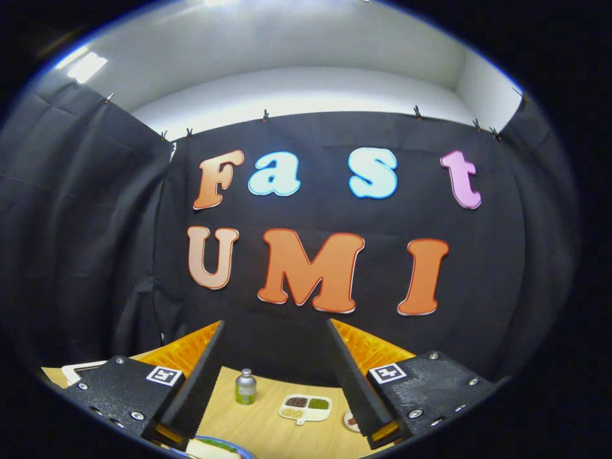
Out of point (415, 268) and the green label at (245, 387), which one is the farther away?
Point (415, 268) is further.
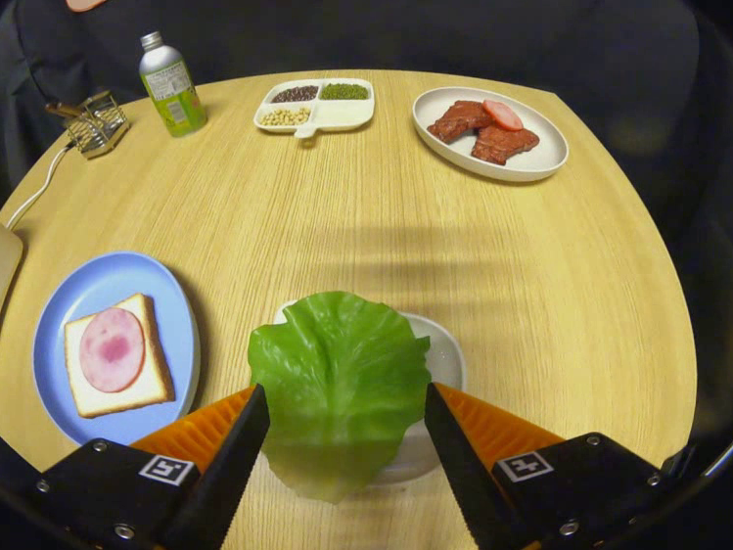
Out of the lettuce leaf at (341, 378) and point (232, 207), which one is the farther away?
Point (232, 207) is further.
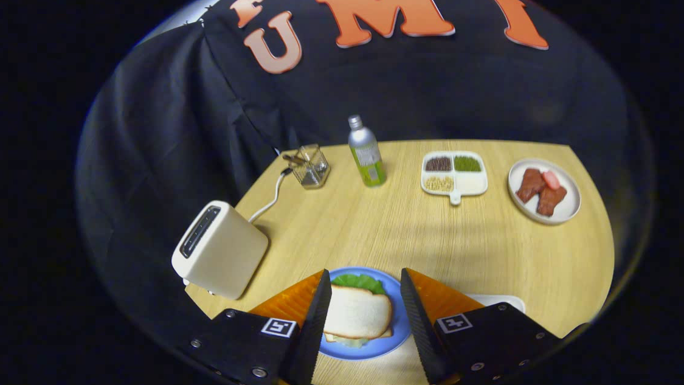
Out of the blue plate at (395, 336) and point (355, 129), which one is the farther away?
Point (355, 129) is further.
